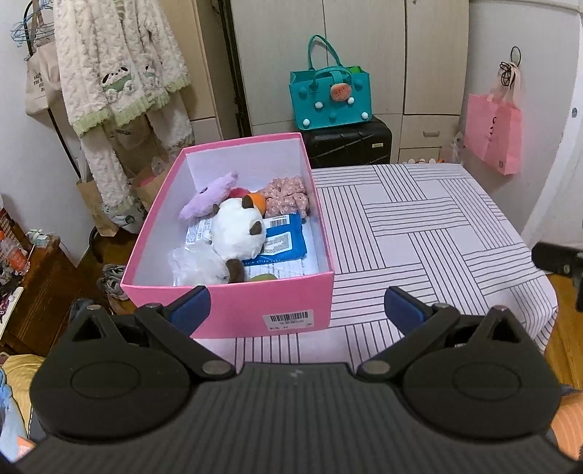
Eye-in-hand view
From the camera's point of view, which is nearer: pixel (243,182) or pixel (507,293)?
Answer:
Pixel (507,293)
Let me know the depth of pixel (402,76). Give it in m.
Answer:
Approx. 1.005 metres
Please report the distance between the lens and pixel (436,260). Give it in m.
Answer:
Approx. 0.353 metres
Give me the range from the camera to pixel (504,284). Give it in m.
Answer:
Approx. 0.303 metres
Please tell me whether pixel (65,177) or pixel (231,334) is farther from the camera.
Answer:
Pixel (65,177)
